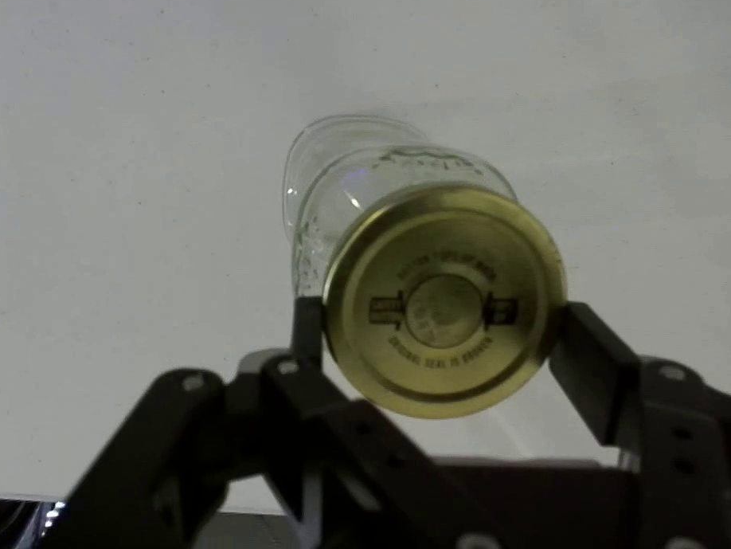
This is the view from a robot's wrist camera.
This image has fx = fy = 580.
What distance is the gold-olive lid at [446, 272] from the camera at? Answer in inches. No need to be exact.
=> I'd estimate 6 inches.
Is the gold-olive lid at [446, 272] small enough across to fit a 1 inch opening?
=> no
